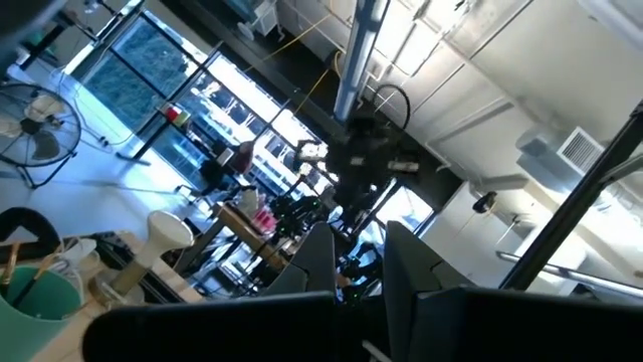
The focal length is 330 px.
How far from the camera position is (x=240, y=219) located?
1.976m

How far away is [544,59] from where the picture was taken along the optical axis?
2480mm

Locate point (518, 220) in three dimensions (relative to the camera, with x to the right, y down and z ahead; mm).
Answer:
(2750, 515, 4551)

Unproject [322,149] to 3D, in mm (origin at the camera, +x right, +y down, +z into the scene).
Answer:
(-2, -51, 481)

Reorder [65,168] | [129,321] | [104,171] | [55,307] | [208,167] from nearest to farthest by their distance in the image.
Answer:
[129,321]
[55,307]
[65,168]
[104,171]
[208,167]

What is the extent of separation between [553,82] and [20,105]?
397.2cm

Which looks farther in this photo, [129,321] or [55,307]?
[55,307]

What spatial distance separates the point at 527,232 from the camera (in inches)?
174.11

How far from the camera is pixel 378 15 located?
2488 mm

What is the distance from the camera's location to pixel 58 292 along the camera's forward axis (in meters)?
0.350

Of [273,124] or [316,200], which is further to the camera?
[273,124]

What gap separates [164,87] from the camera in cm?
430.1

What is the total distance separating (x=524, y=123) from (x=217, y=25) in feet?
13.132

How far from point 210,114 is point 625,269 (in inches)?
201.20

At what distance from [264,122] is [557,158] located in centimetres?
329.4

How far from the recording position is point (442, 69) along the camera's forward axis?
3371 millimetres

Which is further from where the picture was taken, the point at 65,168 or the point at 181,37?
the point at 181,37

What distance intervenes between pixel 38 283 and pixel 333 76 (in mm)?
4674

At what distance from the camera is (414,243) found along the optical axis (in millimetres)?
86

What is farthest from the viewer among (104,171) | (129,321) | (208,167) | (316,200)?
(208,167)

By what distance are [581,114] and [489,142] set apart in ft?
3.846

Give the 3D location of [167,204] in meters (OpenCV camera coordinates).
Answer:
(-1.742, 0.228, 3.614)

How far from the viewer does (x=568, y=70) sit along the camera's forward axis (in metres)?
2.410
